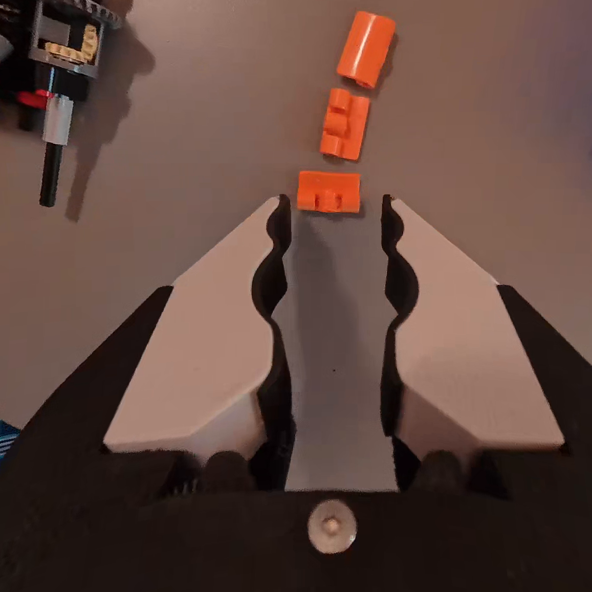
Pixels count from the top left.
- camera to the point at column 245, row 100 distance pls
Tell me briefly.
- Estimated at 15.4cm.
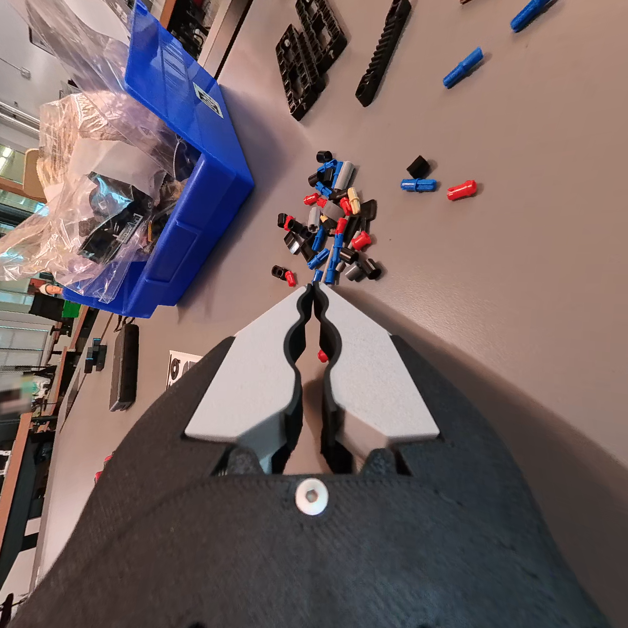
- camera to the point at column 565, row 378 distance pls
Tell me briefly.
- Estimated at 8.0cm.
